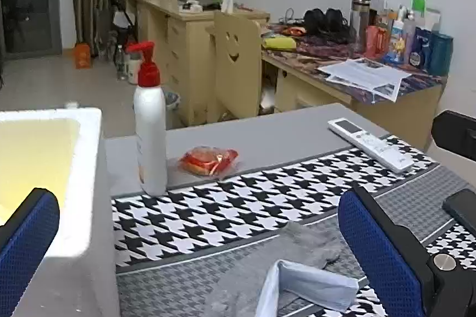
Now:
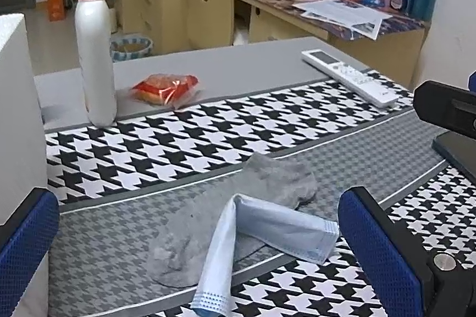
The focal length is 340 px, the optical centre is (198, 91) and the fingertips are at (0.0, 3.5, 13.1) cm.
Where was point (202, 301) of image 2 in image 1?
out of view
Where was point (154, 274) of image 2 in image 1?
out of view
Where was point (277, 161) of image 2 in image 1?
[308, 227]
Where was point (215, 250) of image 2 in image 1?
[263, 303]
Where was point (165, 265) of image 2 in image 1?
[221, 315]
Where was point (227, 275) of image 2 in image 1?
out of view
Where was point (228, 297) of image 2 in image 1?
out of view
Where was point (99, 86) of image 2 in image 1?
[155, 161]
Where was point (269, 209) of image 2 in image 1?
[304, 271]
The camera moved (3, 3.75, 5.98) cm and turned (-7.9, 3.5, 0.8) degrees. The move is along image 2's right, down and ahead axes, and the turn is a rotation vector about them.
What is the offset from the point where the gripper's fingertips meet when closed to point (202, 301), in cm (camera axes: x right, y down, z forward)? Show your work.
Match in image 1: out of view, so can't triangulate
Depth by eye ≈ 17.1 cm
Right of the camera ≈ 0.2 cm
Down from the camera ≈ 12.3 cm
Offset = (right, down, depth) - fingertips = (0.2, 12.3, 17.1) - (0.0, 3.5, 13.1) = (0.2, 8.8, 4.0) cm
Between the fingers? no
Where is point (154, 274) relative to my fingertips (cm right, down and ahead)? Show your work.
Match in image 1: out of view, so can't triangulate
Depth by eye ≈ 21.7 cm
Right of the camera ≈ -3.2 cm
Down from the camera ≈ 13.1 cm
Offset = (right, down, depth) - fingertips = (-3.2, 13.1, 21.7) - (0.0, 3.5, 13.1) = (-3.2, 9.6, 8.6) cm
Between the fingers? no
